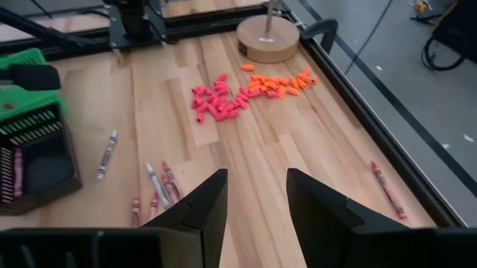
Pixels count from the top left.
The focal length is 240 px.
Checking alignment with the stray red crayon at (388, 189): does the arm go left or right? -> right
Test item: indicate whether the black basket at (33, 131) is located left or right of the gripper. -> left
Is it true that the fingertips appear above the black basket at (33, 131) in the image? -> no
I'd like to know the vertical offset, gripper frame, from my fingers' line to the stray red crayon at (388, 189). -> 14.5 cm down
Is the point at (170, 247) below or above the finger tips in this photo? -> below
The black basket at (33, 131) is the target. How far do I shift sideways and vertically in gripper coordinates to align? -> 34.0 cm left, then 7.4 cm down
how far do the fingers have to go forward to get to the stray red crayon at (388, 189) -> 21.2 cm
